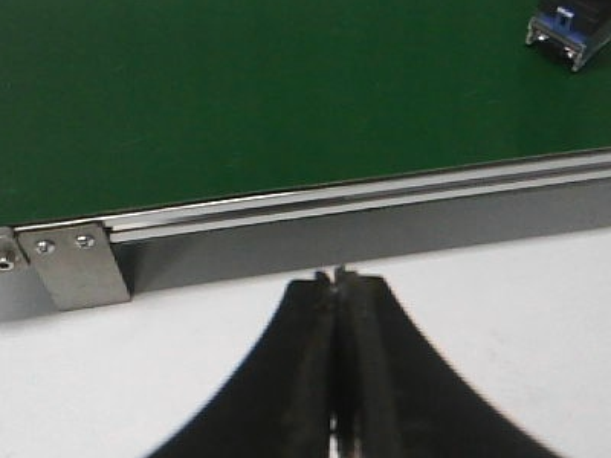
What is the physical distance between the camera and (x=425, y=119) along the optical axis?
334 millimetres

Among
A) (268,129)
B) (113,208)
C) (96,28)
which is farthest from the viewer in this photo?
(96,28)

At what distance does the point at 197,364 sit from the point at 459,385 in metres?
0.28

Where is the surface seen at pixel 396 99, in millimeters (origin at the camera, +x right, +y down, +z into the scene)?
(42, -59, 341)

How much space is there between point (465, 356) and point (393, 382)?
0.918 ft

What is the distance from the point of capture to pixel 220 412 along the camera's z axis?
79 mm

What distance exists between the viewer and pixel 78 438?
0.33 metres

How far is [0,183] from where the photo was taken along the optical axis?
31.8cm

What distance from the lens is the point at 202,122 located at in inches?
13.18

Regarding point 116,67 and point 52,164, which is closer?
point 52,164

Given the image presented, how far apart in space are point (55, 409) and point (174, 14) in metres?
0.19

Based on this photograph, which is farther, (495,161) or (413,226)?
(413,226)

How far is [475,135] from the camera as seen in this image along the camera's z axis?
329mm

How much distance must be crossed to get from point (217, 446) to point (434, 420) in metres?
0.02

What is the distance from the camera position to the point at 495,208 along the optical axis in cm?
39.5

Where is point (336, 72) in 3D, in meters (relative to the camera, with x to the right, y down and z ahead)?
(0.015, -0.074, 0.350)

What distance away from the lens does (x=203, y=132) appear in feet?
1.09

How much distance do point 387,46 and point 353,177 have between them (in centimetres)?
8.1

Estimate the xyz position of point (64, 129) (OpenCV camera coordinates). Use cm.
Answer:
(-10.7, -4.5, 33.4)

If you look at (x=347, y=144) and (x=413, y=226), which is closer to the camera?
(x=347, y=144)

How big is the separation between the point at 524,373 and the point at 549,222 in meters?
0.09

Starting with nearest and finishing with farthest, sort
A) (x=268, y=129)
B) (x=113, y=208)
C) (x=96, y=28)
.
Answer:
(x=113, y=208) < (x=268, y=129) < (x=96, y=28)

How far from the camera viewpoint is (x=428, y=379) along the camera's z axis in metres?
0.08
